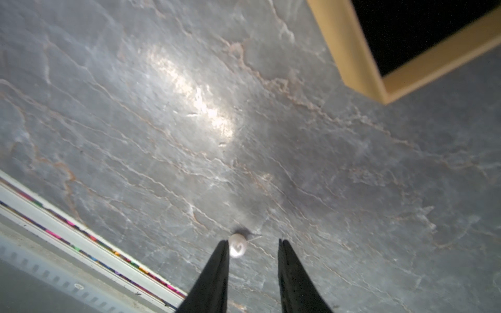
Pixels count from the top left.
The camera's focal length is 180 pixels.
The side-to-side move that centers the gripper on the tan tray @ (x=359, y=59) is 1.1 inches to the right.
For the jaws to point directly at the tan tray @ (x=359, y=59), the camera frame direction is up.
